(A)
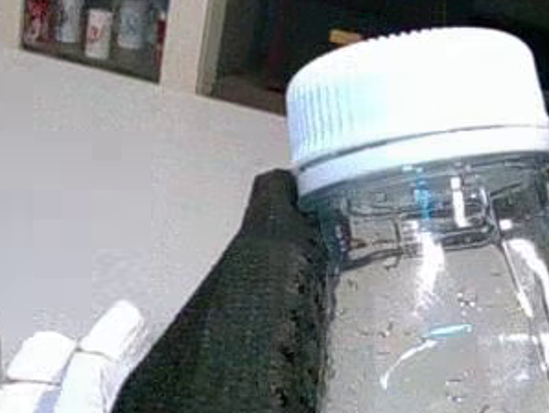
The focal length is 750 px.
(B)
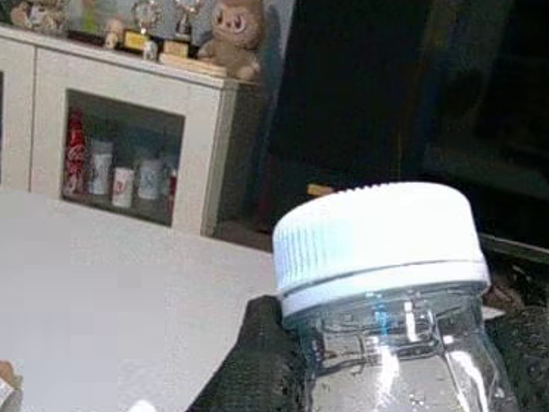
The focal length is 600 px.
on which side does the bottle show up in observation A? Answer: left
